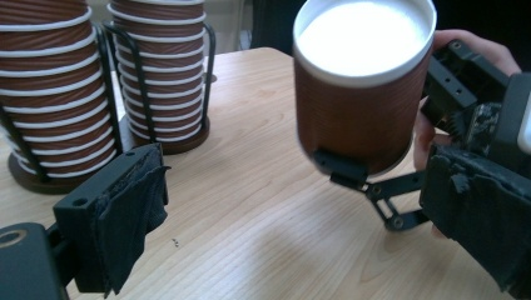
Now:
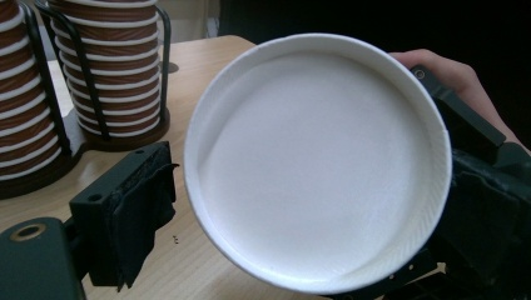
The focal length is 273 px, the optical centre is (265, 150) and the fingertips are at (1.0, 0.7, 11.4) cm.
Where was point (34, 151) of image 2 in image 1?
[95, 152]
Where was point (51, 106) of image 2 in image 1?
[111, 112]
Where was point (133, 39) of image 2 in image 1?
[183, 52]
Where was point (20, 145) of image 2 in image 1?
[85, 146]
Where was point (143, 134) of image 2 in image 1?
[186, 139]
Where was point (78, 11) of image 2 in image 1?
[138, 29]
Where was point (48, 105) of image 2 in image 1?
[108, 111]
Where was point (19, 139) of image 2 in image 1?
[84, 141]
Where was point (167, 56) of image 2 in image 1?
[211, 67]
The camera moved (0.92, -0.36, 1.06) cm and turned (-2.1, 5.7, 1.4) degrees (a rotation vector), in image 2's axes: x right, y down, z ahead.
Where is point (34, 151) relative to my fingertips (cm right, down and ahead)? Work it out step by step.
In image 1: (95, 152)
Lens distortion: small
Corrected for the turn = (95, 152) rotated by (2.1, -5.7, -1.4) degrees = (55, 147)
Shift in x = 55 - 34 = 21 px
Pixels from centre = 55 - 265 = -210 px
Depth = (focal length * move right - pixels from centre * move ahead) / shift = (273 * 0.92 - (-210) * 1.06) / 21 = (251.16 - (-222.6)) / 21 = 473.76 / 21 = 22.6 cm
Right of the camera ~ -19.4 cm
Down from the camera ~ 0.1 cm
From the fingertips = (right, down, depth) - fingertips = (-19.4, 0.1, 22.6) - (1.0, 0.7, 11.4) = (-20.4, -0.6, 11.2) cm
Between the fingers? no
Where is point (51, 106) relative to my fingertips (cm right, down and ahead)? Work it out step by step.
In image 1: (111, 112)
Lens distortion: small
Corrected for the turn = (111, 112) rotated by (2.1, -5.7, -1.4) degrees = (71, 103)
Shift in x = 71 - 51 = 20 px
Pixels from centre = 71 - 265 = -194 px
Depth = (focal length * move right - pixels from centre * move ahead) / shift = (273 * 0.92 - (-194) * 1.06) / 20 = (251.16 - (-205.64)) / 20 = 456.8 / 20 = 22.8 cm
Right of the camera ~ -18.1 cm
Down from the camera ~ -3.7 cm
From the fingertips = (right, down, depth) - fingertips = (-18.1, -3.7, 22.8) - (1.0, 0.7, 11.4) = (-19.1, -4.4, 11.4) cm
Between the fingers? no
